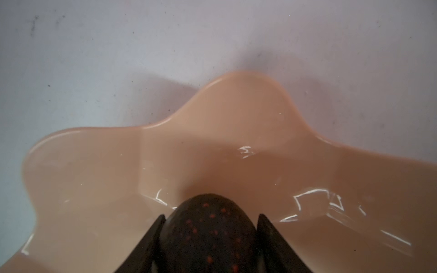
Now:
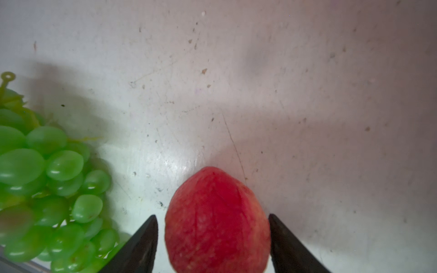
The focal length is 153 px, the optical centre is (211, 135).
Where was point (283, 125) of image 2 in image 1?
out of view
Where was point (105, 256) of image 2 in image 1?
out of view
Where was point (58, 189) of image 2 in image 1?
out of view
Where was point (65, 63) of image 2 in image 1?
out of view
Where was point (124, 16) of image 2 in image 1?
out of view
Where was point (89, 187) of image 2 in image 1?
out of view
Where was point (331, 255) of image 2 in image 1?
out of view
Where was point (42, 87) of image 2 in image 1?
out of view
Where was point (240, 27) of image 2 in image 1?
out of view
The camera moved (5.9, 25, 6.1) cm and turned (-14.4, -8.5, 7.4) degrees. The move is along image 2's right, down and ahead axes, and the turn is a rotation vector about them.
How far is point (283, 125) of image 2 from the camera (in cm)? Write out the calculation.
Same point in image 1: out of view, so can't triangulate
Estimated depth ≈ 9.7 cm
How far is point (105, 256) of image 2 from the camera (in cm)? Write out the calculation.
Same point in image 1: out of view, so can't triangulate
Estimated depth ≈ 13.0 cm
